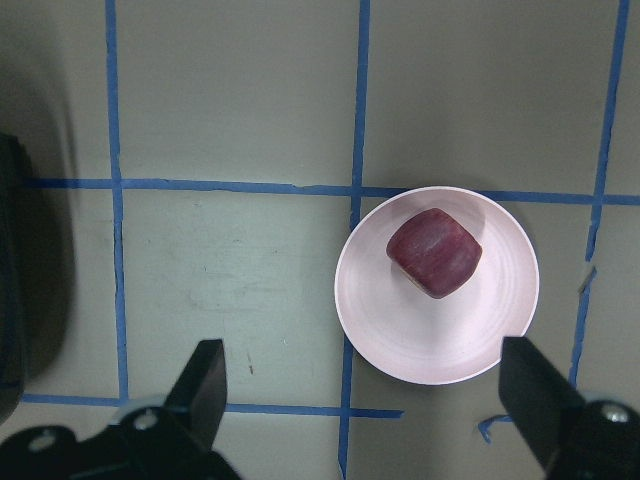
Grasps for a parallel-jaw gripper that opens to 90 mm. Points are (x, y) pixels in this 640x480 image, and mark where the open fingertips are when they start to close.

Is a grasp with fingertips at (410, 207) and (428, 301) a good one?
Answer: Yes

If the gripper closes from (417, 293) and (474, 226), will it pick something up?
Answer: Yes

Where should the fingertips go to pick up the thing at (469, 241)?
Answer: [[397, 218], [469, 281]]

